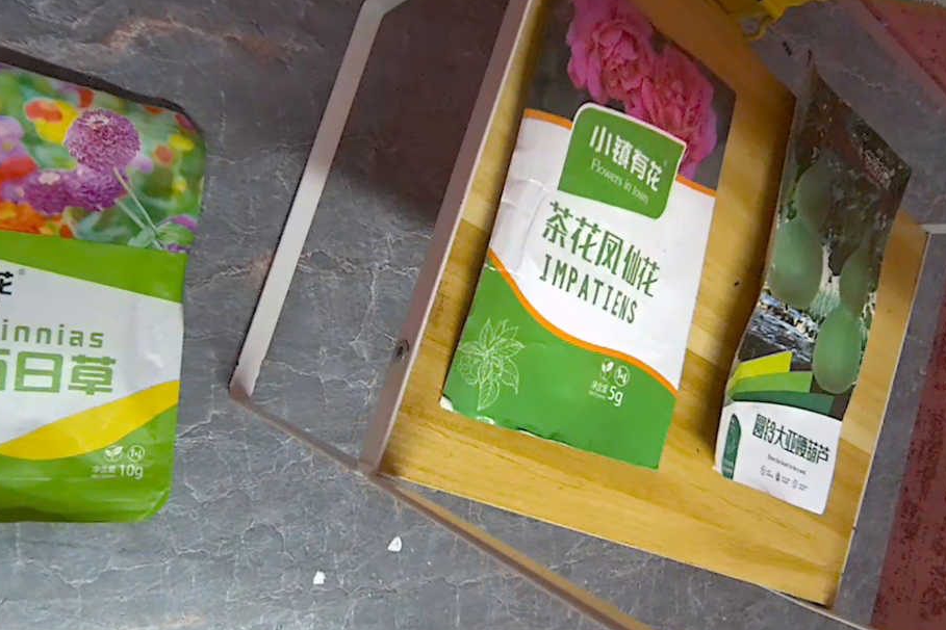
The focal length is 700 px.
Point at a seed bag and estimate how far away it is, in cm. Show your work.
Position in the image: (39, 177)
Endpoints: (10, 519), (49, 77)
Apparent span = √((49 - 10)² + (519 - 77)²) = 444 px
Real span ≈ 17.3 cm
Distance = focal length · real span / apparent span = 700 · 17.3 / 444 = 27.3 cm
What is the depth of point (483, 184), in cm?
22.6
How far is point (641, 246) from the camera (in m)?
0.258
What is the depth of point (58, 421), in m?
0.304
